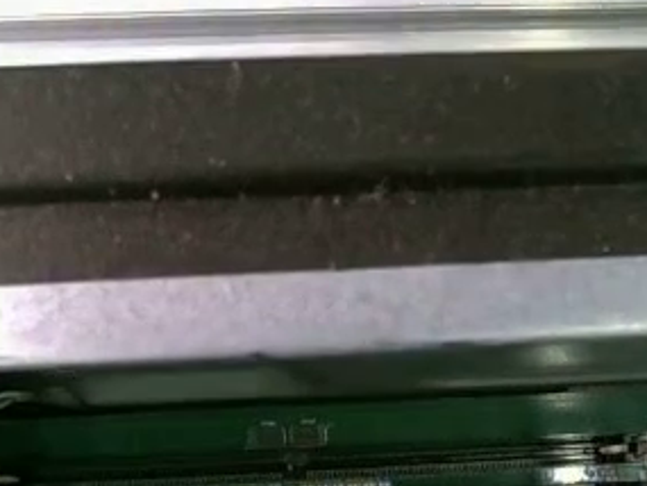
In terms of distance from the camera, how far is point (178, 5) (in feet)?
0.80

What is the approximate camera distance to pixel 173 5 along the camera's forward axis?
24.5cm

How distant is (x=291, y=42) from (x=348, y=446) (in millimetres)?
110

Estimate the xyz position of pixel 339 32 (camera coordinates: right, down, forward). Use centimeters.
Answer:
(0.4, -5.6, 24.6)

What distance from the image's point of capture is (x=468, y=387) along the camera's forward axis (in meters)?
0.20

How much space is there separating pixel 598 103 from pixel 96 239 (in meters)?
0.03

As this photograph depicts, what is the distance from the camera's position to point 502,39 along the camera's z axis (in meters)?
0.25

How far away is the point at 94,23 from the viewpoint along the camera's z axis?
241 millimetres

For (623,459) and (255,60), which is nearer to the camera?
(255,60)

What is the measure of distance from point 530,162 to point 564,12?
211mm

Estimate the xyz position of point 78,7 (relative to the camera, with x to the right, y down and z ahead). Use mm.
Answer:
(-66, -63, 243)

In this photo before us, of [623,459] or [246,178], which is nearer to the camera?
[246,178]

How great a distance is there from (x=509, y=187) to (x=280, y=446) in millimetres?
148

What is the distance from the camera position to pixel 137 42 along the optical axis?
0.791 feet

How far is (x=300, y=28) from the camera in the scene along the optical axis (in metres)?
0.24

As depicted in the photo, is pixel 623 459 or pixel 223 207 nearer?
pixel 223 207

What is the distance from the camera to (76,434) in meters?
0.19

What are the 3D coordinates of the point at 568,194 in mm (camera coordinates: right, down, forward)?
(15, -3, 57)

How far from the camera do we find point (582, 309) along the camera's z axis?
0.06 metres
